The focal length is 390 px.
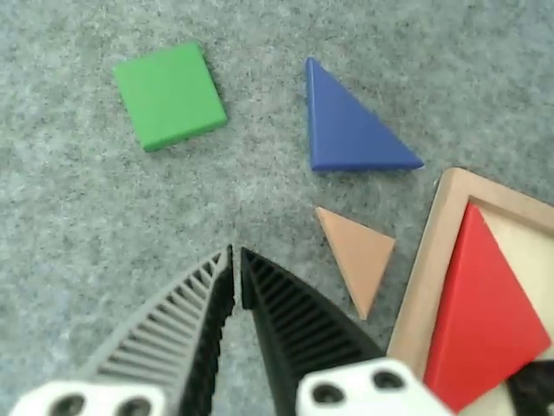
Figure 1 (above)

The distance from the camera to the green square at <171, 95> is 14.8 centimeters.
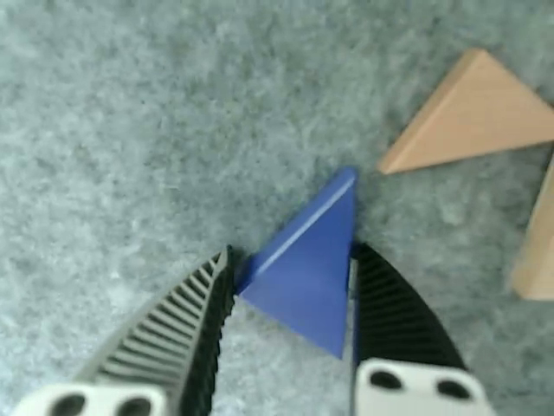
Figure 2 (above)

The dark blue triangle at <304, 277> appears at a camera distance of 11.4 centimeters.
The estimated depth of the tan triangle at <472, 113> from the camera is 9.5 centimeters.
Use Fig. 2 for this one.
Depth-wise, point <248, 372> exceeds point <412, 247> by 2.8 centimeters.
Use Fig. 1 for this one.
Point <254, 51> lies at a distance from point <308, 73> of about 2.5 centimeters.
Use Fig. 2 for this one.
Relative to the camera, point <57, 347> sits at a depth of 14.4 centimeters.
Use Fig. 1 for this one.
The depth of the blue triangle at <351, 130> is 15.4 centimeters.
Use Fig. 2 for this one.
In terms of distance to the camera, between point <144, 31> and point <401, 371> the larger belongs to point <144, 31>.
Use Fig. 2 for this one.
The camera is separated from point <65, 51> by 9.9 centimeters.
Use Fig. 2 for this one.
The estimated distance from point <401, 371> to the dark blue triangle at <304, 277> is 4.4 centimeters.
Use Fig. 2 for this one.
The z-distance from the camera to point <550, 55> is 9.3 centimeters.
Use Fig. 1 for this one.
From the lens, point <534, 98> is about 17.4 centimeters away.
